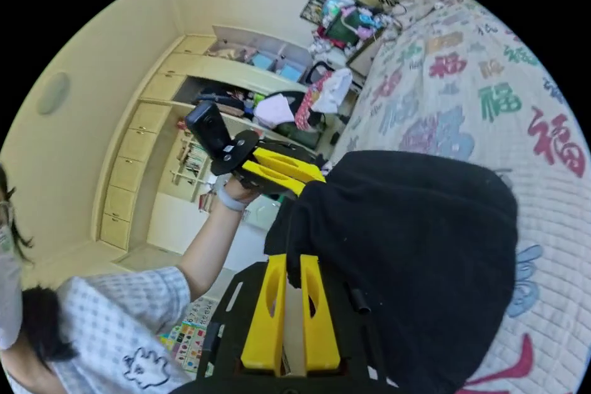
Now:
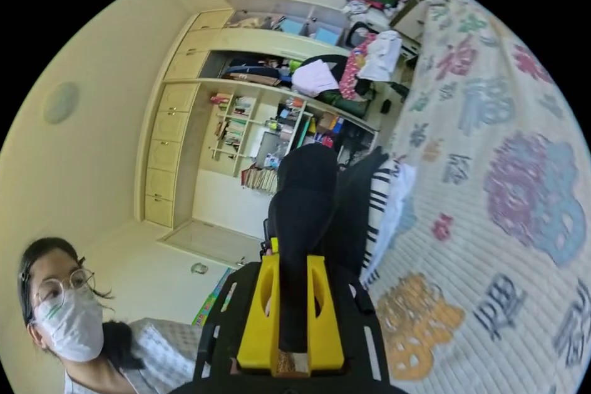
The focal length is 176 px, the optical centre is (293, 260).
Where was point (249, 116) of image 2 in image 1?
hidden
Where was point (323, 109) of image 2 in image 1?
[278, 140]
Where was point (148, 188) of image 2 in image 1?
[106, 207]
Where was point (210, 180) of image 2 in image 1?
[167, 204]
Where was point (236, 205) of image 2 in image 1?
[192, 230]
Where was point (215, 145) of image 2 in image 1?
[176, 169]
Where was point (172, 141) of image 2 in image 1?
[136, 161]
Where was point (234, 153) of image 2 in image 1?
[193, 179]
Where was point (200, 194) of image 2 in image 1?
[157, 218]
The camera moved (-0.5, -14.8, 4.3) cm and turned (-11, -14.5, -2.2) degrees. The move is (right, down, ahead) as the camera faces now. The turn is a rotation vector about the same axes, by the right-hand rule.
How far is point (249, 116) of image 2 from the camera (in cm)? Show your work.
Match in image 1: hidden, so can't triangulate
Estimated depth ≈ 189.0 cm
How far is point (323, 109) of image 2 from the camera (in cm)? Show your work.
Match in image 1: (278, 140)
Lens distortion: too large to triangulate
Estimated depth ≈ 153.9 cm
